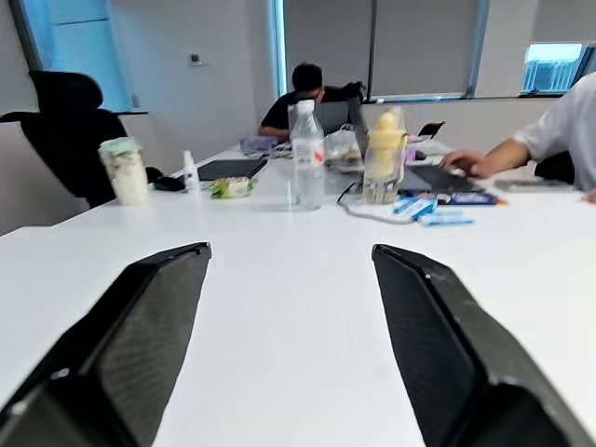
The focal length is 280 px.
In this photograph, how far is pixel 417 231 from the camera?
53.2cm

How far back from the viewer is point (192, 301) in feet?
0.29

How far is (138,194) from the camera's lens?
734 mm

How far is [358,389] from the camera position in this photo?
24.0 cm

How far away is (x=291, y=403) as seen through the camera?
231 mm

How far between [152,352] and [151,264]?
21mm

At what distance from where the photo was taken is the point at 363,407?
8.93 inches

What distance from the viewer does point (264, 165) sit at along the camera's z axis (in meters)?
1.12

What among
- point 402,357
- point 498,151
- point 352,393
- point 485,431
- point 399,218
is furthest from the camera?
point 498,151

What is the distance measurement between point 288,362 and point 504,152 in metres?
0.95

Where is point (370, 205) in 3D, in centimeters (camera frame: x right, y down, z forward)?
(16.7, -7.8, 66.6)

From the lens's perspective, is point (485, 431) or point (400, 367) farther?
point (400, 367)

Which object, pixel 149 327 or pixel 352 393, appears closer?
pixel 149 327

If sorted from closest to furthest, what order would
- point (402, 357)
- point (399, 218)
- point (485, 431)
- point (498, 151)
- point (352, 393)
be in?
point (485, 431)
point (402, 357)
point (352, 393)
point (399, 218)
point (498, 151)

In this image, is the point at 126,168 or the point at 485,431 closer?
the point at 485,431

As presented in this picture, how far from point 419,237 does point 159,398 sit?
1.674ft

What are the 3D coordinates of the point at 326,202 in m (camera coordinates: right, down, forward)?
(0.066, -0.088, 0.696)

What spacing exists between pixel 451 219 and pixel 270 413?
0.51 m

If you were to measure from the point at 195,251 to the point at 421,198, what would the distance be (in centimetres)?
67.6

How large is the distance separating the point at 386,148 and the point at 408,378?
61.5cm

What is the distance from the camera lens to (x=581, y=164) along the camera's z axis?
0.76 meters

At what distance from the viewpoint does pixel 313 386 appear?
24.4cm

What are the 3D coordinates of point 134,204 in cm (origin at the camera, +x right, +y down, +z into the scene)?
(-42.9, -8.8, 73.2)
